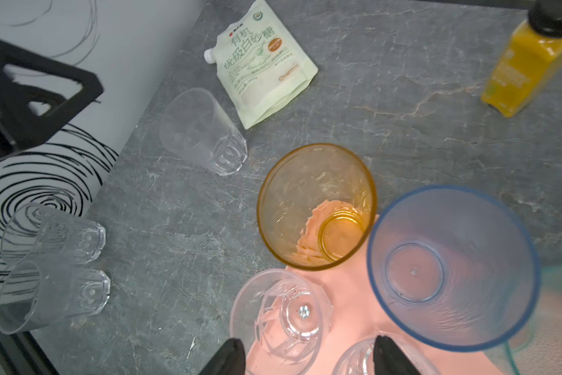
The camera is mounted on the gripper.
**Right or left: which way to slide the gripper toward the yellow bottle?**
right

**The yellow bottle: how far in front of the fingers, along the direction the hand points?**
16.7 cm

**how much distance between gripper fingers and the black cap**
27.9 cm

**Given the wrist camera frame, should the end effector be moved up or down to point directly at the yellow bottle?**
up

